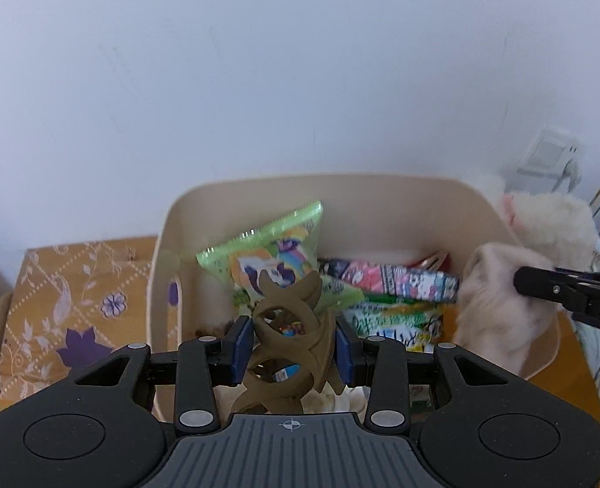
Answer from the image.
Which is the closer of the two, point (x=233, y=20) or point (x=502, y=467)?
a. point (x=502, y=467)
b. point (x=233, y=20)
a
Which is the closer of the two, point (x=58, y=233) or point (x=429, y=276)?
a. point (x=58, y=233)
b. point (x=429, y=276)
b
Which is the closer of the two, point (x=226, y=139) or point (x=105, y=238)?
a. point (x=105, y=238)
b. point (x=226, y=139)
b
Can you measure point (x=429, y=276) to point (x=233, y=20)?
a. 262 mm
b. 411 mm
a
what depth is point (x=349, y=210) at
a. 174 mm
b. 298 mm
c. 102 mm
b
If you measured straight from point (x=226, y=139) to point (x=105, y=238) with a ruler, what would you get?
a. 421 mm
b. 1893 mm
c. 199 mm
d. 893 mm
c
